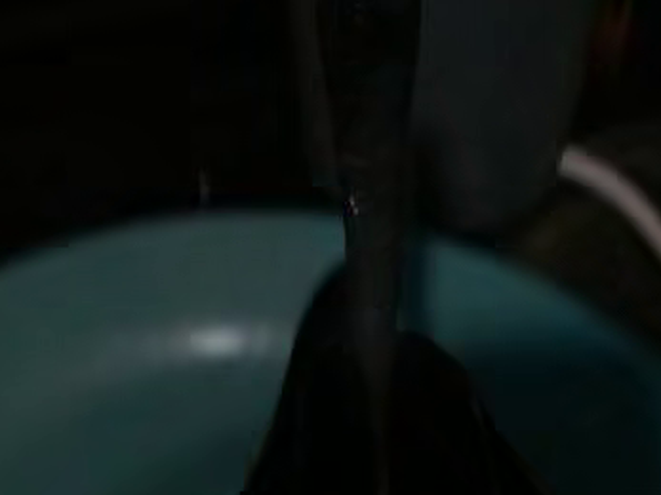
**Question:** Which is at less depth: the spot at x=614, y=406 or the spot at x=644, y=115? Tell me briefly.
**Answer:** The spot at x=614, y=406, by the look of it.

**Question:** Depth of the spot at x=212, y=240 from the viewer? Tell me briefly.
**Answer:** Roughly 184 mm from the viewpoint.

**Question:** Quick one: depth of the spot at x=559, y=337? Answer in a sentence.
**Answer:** The spot at x=559, y=337 sits about 164 mm away.

